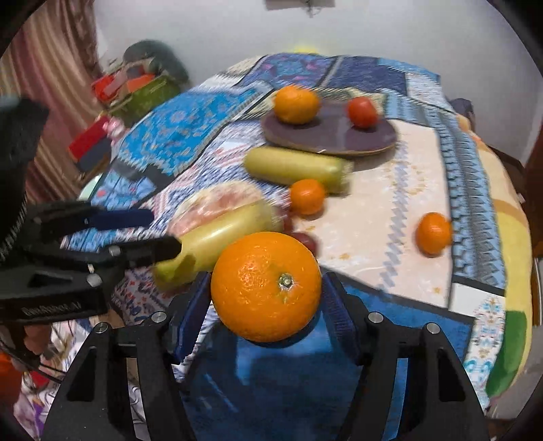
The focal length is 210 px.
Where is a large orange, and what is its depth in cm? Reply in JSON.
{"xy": [266, 287], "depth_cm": 8.9}
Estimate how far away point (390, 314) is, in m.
0.12
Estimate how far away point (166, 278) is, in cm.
14.5
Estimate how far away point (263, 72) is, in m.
0.42
